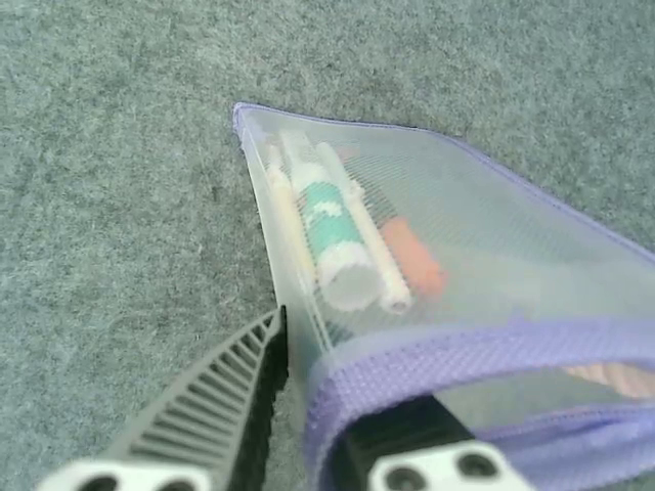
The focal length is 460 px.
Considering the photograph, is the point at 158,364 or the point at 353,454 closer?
the point at 353,454

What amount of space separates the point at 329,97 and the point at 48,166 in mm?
159

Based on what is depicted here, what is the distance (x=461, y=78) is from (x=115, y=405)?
0.953ft

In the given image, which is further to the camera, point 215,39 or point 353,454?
point 215,39

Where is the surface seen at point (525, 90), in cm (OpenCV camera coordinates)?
(14.2, -11.1, 33.0)

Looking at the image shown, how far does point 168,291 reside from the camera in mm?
252

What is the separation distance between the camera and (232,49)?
26.6 centimetres

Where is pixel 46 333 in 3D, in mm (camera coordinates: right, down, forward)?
(-141, 44, 234)

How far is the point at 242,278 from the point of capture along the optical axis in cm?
26.4

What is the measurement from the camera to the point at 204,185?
10.20 inches

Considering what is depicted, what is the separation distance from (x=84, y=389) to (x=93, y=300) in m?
0.05

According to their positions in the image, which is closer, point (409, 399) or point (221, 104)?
point (409, 399)

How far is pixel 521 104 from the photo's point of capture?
32.9 cm

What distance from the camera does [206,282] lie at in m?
0.26

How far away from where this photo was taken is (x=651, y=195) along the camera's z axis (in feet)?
1.20

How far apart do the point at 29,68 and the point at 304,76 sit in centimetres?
14.5

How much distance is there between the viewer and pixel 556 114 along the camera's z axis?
1.110 feet
